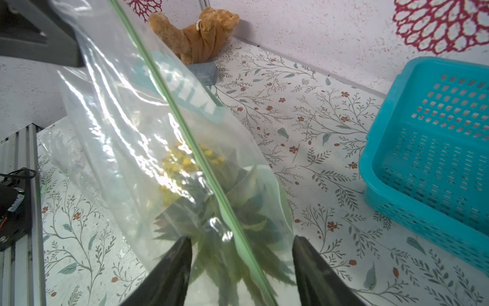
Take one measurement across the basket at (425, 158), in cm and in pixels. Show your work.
Real span ≈ 26.0 cm
Opposite edges: (424, 57), (424, 237)
Apparent span = 237 - 57 = 180 px
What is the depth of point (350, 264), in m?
0.240
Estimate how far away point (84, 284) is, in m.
0.280
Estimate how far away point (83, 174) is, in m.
0.407
